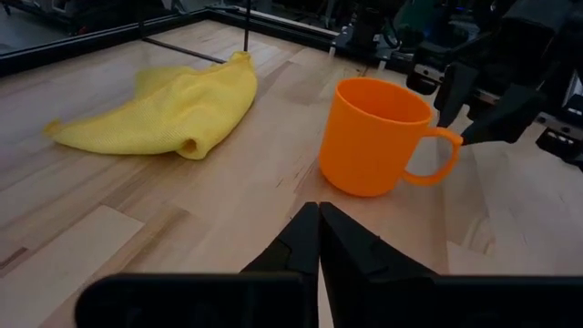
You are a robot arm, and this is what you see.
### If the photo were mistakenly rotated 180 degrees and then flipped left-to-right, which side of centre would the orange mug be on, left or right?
Right

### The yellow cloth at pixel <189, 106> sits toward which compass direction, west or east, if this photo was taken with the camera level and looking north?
West

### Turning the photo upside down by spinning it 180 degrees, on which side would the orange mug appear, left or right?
Left

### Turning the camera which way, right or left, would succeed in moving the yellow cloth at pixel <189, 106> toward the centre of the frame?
Left

